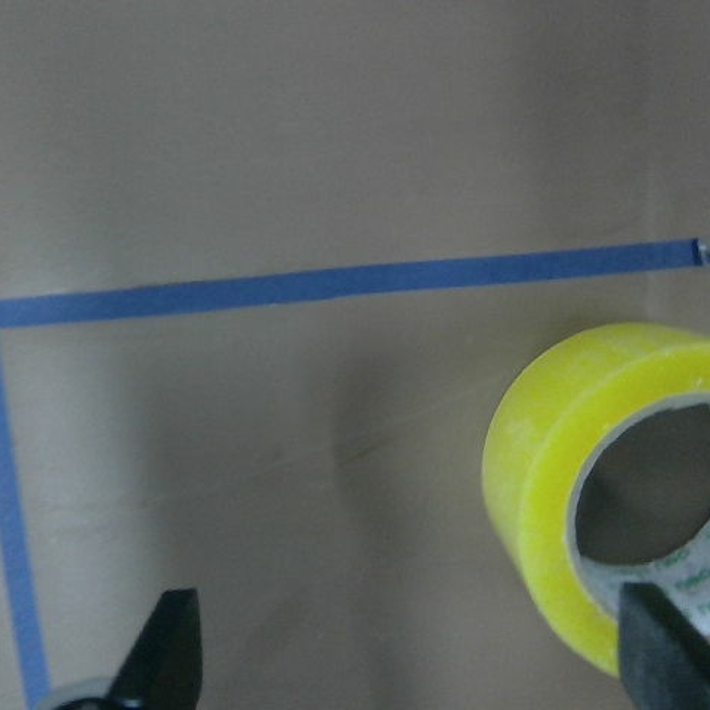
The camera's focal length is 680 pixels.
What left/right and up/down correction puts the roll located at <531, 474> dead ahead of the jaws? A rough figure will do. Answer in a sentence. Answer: The end effector points straight at the roll located at <531, 474> after shifting 4 cm to the right and 2 cm up.
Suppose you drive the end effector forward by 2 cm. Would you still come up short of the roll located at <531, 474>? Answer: Yes.
